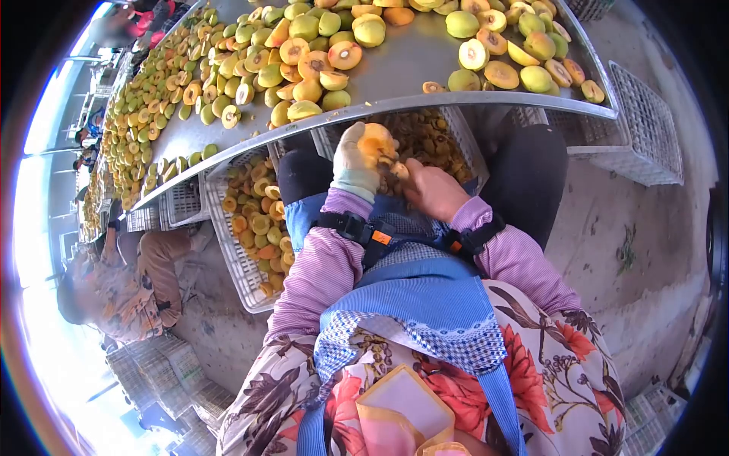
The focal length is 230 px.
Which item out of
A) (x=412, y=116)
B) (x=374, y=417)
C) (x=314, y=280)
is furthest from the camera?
(x=412, y=116)

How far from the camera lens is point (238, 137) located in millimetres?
472

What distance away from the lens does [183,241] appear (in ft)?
2.913

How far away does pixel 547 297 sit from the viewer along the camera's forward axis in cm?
23.0

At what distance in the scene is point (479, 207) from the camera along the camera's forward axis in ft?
0.932

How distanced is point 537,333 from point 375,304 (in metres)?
0.162

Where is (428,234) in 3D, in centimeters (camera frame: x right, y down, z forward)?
(10.4, -1.3, 41.0)

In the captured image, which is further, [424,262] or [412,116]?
[412,116]

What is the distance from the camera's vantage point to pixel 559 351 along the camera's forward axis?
140 mm

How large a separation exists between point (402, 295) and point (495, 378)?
0.116 meters

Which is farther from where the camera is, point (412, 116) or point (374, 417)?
point (412, 116)

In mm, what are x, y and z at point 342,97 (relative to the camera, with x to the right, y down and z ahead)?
(-51, -260, 365)

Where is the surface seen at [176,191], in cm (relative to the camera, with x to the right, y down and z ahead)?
(-98.1, -25.3, 86.2)

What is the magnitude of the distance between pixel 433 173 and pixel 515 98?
0.634 feet

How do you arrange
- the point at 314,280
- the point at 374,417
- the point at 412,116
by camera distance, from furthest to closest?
the point at 412,116 → the point at 314,280 → the point at 374,417

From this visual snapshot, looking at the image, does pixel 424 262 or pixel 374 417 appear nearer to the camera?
pixel 374 417

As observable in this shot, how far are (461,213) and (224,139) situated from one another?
22.94 inches

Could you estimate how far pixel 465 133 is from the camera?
451 mm

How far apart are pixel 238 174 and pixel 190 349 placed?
162.1cm

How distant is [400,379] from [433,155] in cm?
56.2

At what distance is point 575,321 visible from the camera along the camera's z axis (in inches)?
6.75

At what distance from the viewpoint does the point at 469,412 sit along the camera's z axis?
0.119 meters

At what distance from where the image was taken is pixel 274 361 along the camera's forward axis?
0.193m
